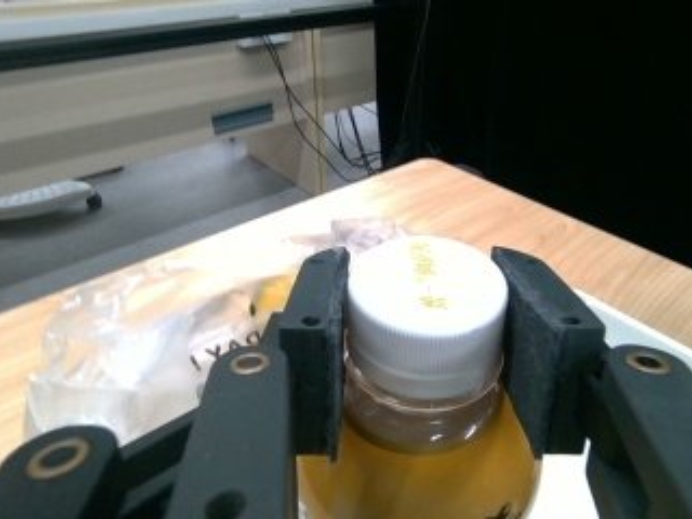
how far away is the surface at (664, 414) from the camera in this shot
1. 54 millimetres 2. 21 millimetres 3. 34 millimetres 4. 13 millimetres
1.
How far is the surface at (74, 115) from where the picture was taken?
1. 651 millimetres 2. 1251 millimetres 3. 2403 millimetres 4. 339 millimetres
2.
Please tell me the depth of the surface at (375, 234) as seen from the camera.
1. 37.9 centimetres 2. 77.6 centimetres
1.
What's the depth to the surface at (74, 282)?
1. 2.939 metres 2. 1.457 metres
2.
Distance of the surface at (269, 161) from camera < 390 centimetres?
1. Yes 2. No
1.
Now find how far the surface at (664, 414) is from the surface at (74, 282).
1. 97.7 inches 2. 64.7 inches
2.
